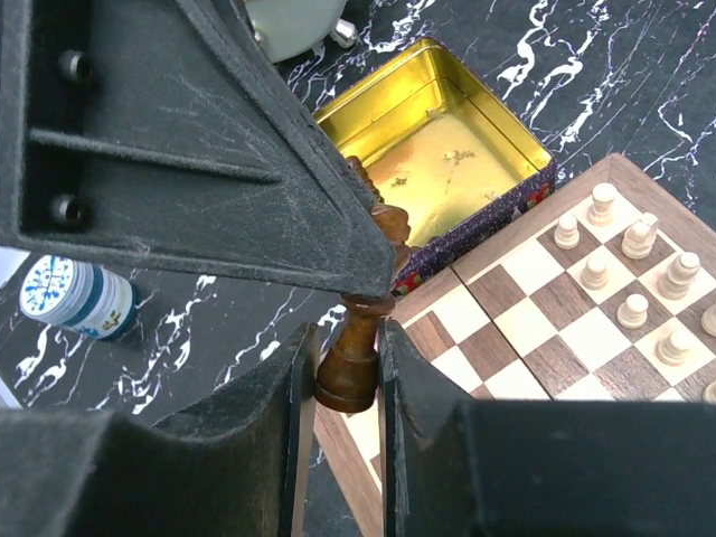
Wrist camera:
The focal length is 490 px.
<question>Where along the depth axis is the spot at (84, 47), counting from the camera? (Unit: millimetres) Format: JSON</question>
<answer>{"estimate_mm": 101}</answer>
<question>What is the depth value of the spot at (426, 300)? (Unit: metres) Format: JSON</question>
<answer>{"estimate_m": 0.341}</answer>
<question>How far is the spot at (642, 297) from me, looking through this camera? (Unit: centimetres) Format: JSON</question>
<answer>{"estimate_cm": 26.7}</answer>
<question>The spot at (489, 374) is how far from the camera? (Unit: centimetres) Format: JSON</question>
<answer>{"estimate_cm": 30.6}</answer>
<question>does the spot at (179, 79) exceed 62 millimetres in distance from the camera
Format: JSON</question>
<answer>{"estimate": true}</answer>
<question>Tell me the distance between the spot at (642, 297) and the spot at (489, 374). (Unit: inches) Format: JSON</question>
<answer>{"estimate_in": 3.9}</answer>
